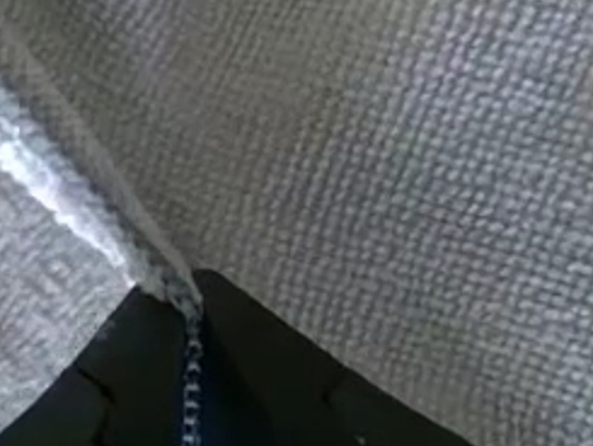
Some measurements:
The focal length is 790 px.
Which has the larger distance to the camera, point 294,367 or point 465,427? Farther: point 465,427
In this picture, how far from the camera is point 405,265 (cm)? Close to 13.6cm.
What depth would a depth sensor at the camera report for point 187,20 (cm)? About 13.1cm.
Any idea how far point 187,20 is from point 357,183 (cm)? Just about 3.9cm.
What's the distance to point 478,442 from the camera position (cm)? Somewhere near 14.4cm.
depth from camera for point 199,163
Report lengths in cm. Roughly 13.3cm.
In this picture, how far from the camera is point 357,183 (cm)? Depth: 13.3cm.
